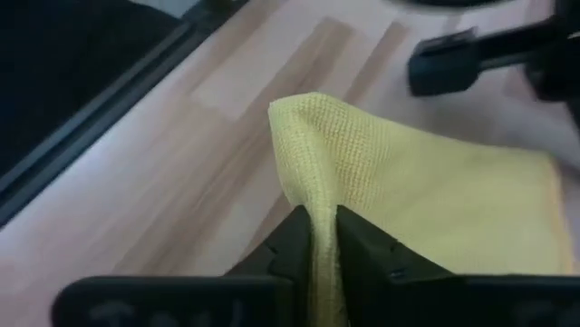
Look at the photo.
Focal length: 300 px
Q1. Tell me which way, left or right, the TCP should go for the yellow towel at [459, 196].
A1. From the hand's current position, the yellow towel at [459, 196] is to the right.

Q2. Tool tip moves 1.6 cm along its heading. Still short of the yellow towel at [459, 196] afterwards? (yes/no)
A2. yes

